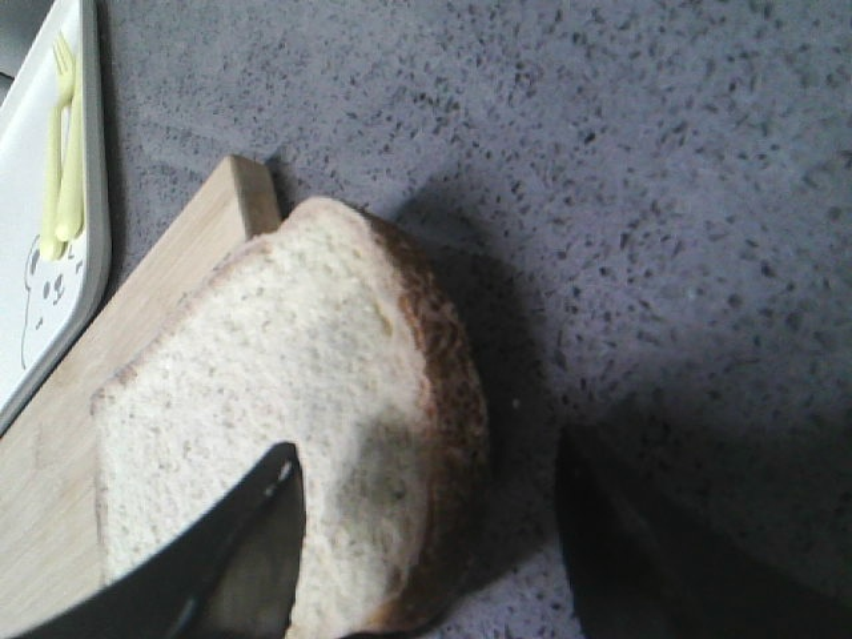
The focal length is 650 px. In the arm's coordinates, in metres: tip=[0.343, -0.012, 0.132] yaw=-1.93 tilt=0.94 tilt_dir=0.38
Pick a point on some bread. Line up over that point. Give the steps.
Bread: pixel (321, 340)
Where the gripper would land: (445, 484)
Gap right in the image: about -0.033 m
Gap up in the image: about 0.031 m
Image right, in the arm's axes = (cos(yaw), sin(yaw)) = (cos(-1.93), sin(-1.93)) = (-0.352, -0.936)
Image up, in the arm's axes = (-sin(yaw), cos(yaw)) = (0.936, -0.352)
Move = gap right * image right + gap up * image up = -0.033 * (-0.352, -0.936) + 0.031 * (0.936, -0.352) = (0.041, 0.020) m
Target = tip + move = (0.343, -0.012) + (0.041, 0.020) = (0.384, 0.008) m
Distance to move = sqrt(0.041^2 + 0.020^2) = 0.046 m
Lined up already (within 0.02 m)? 0.046 >= 0.02, so no
